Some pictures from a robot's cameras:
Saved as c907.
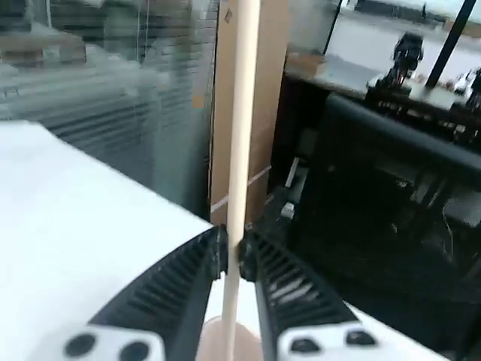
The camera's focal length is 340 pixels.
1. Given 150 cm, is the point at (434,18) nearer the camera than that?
No.
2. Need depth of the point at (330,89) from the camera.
154 cm.
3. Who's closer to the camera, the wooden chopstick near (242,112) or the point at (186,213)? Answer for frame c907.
The wooden chopstick near (242,112).
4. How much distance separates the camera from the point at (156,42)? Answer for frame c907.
93 cm.
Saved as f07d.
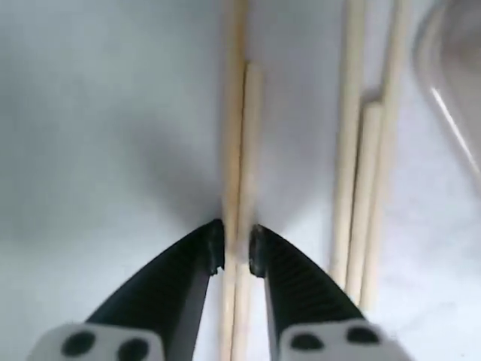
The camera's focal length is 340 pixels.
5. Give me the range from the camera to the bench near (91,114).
12 cm.
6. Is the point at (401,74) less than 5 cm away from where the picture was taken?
No.
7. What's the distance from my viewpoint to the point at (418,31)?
12 cm.
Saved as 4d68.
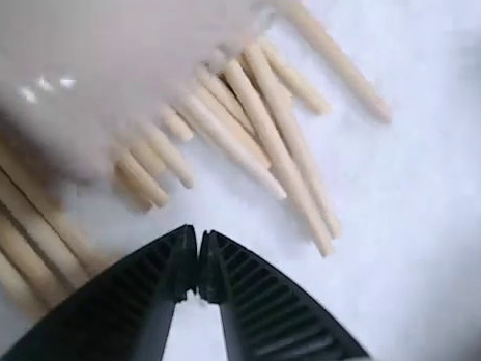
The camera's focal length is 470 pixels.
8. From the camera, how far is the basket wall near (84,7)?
14 cm.
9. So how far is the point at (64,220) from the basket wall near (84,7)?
6 cm.
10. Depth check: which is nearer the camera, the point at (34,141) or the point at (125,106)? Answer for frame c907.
The point at (34,141).
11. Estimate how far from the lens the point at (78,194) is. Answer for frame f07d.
13 cm.
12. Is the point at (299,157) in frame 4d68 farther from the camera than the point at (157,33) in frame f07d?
Yes.
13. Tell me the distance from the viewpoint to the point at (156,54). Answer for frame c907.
94 cm.
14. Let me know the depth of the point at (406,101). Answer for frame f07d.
12 cm.
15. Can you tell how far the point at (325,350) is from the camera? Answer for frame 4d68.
9 cm.
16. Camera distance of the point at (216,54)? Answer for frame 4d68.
15 cm.
